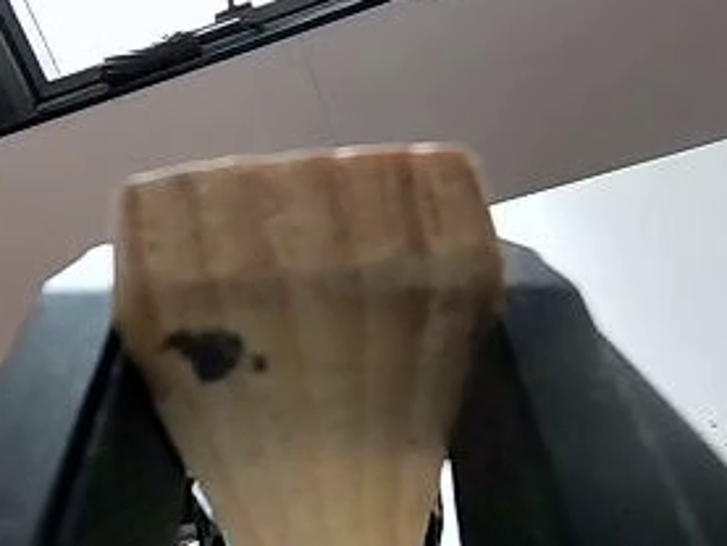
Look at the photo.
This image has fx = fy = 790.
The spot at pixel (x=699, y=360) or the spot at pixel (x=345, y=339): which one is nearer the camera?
the spot at pixel (x=345, y=339)
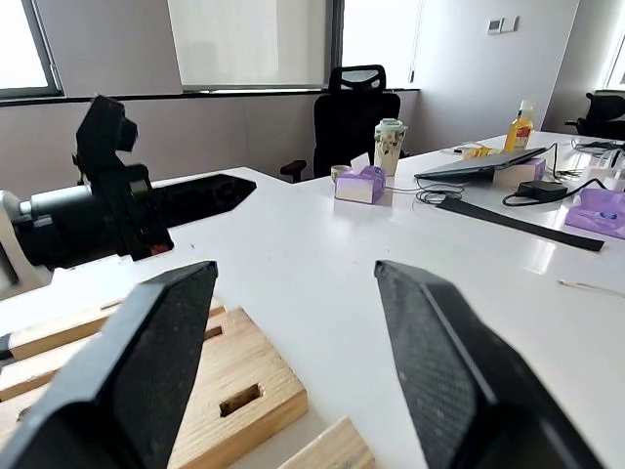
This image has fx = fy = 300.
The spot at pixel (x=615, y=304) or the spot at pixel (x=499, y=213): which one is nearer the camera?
the spot at pixel (x=615, y=304)
